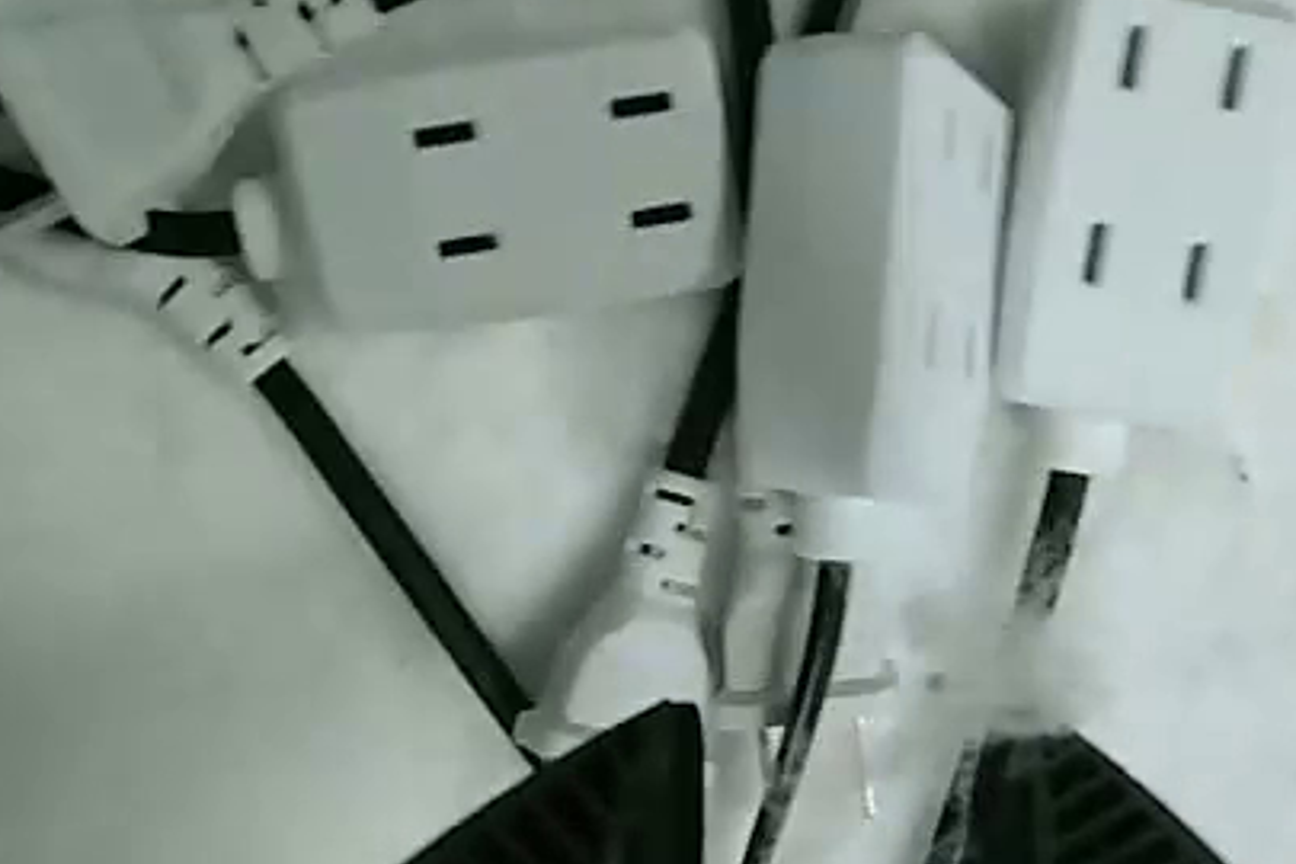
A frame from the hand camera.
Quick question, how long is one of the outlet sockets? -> Around 49 millimeters.
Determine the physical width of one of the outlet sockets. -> Around 28 millimeters.
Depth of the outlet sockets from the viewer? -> Around 161 millimeters.
